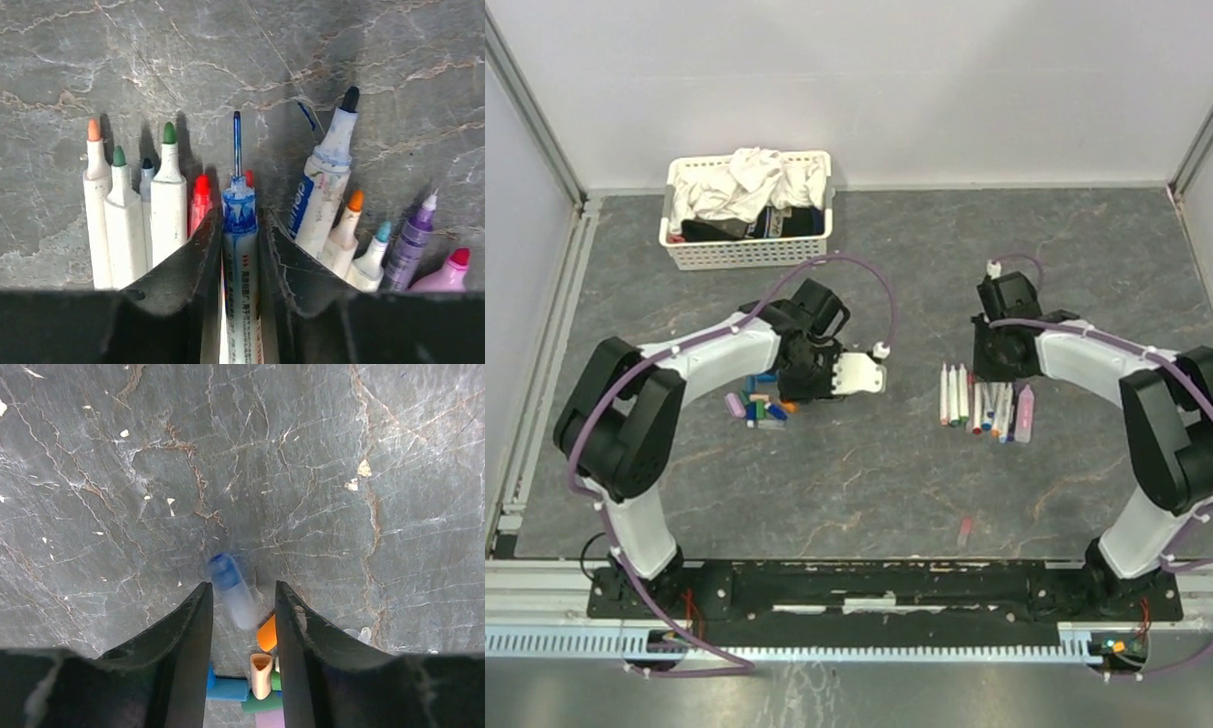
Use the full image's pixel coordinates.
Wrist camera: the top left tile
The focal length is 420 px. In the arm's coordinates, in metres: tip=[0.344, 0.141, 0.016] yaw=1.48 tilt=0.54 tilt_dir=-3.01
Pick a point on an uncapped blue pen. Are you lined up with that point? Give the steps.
Uncapped blue pen: at (240, 274)
Where the gripper would land: (244, 206)
Offset right in the image ≈ 0.004 m
Offset up in the image ≈ -0.001 m
Image right, in the arm's axes = (cos(yaw), sin(yaw)) = (cos(1.48), sin(1.48)) = (0.091, 0.996)
Image up, in the arm's axes = (-sin(yaw), cos(yaw)) = (-0.996, 0.091)
Move = offset right * image right + offset up * image up = 0.004 * (0.091, 0.996) + (-0.001) * (-0.996, 0.091) = (0.001, 0.004) m
New position = tip + move = (0.344, 0.141) + (0.001, 0.004) = (0.345, 0.145) m
Distance to move = sqrt(0.001^2 + 0.004^2) = 0.004 m
Lined up (within 0.02 m)? 0.004 < 0.02, so yes
